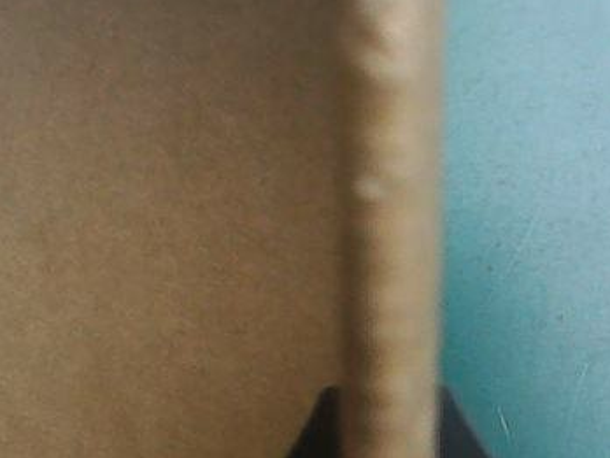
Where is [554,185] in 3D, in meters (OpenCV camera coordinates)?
(0.096, -0.017, 0.328)

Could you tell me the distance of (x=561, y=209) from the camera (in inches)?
12.81

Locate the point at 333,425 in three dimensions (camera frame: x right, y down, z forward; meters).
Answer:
(0.004, 0.024, 0.105)

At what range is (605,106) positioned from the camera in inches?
12.98

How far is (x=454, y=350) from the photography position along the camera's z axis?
0.32 m

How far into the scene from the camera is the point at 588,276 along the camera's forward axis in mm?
317

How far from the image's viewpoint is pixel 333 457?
98 millimetres

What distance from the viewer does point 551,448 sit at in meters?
0.31

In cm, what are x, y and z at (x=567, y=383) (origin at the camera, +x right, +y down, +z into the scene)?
(9.6, 5.6, 31.1)

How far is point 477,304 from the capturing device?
12.82 inches

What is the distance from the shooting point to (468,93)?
346 millimetres

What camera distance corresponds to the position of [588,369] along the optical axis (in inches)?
12.20
